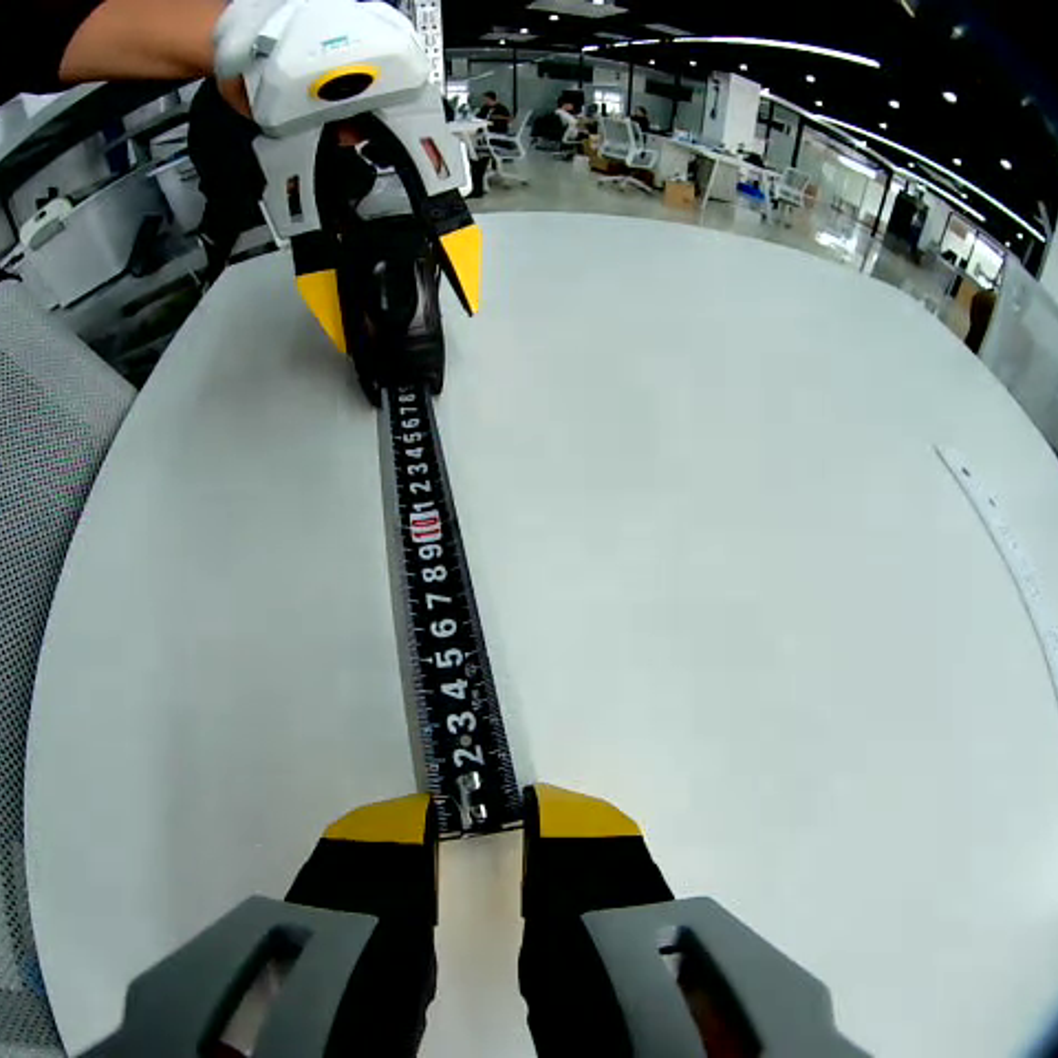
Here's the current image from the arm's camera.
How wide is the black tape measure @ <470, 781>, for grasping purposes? Approximately 24 millimeters.
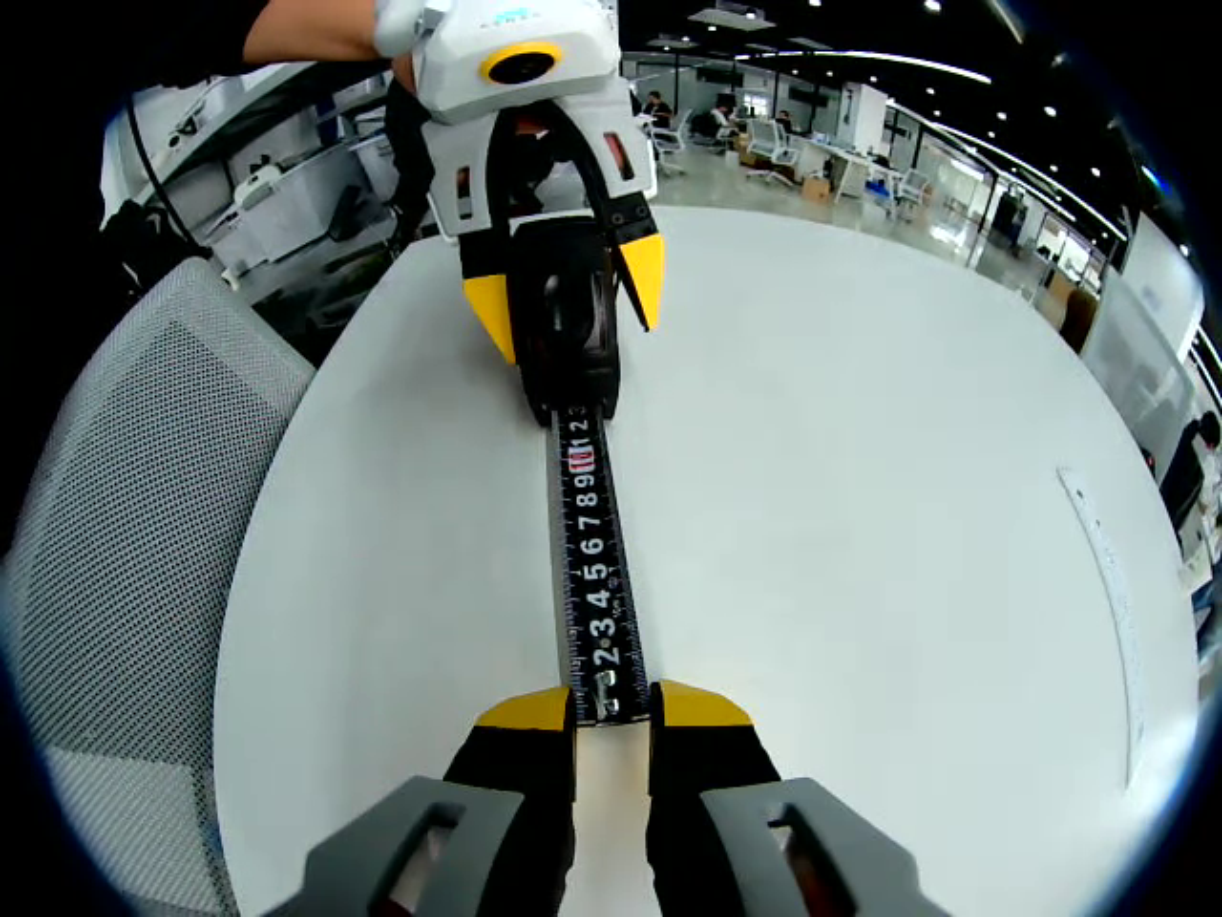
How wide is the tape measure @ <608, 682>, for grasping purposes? Approximately 24 millimeters.
